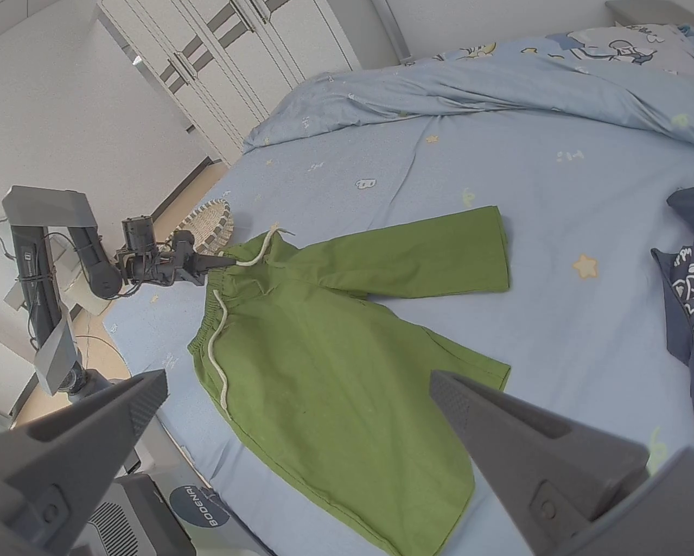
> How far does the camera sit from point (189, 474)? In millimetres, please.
around 330 mm
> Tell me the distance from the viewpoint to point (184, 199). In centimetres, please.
around 298.6 cm
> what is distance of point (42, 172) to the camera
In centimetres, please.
around 169.3 cm
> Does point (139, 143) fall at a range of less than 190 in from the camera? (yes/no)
yes
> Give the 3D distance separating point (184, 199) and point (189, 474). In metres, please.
around 3.419 m
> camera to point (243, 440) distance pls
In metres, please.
around 0.353 m
